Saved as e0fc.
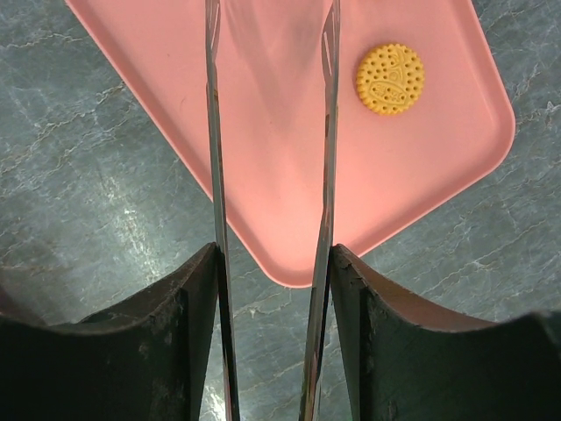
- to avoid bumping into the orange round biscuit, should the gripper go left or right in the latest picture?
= left
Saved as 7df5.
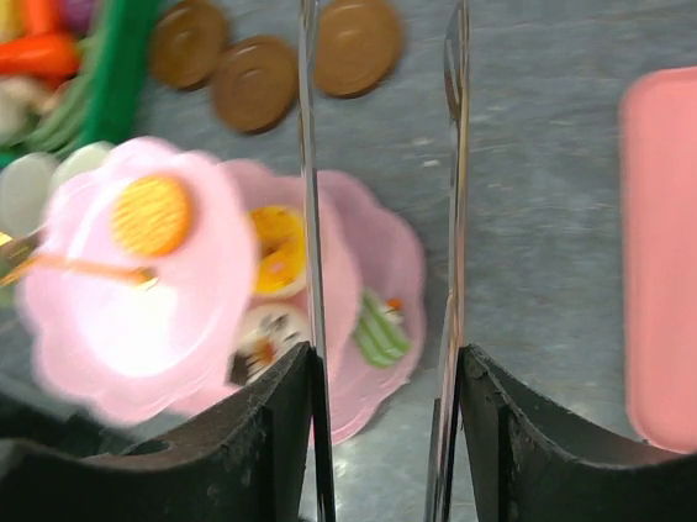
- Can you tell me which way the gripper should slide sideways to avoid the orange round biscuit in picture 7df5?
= right
